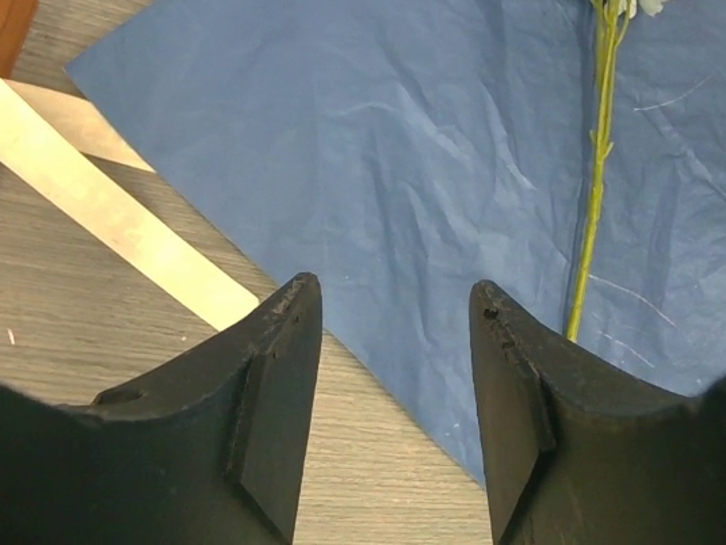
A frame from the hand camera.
In the photo, the blue paper at pixel (348, 90) is found to the left of the gripper.
Counting only the direction the gripper points, the blue paper at pixel (348, 90) is ahead of the jaw tips by 19.1 cm.
